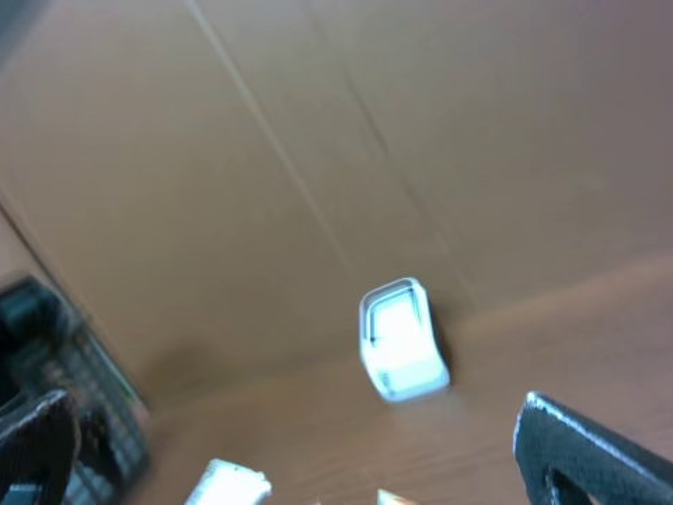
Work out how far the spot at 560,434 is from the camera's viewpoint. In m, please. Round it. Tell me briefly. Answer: The depth of the spot at 560,434 is 0.08 m.
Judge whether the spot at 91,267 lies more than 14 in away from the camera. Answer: Yes
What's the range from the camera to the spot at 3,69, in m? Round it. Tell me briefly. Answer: Measured from the camera, the spot at 3,69 is 0.77 m away.
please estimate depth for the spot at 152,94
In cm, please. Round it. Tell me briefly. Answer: The spot at 152,94 sits 70 cm from the camera.
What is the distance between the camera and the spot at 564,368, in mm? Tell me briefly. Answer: In this image, the depth of the spot at 564,368 is roughly 470 mm.
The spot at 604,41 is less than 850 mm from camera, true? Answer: Yes
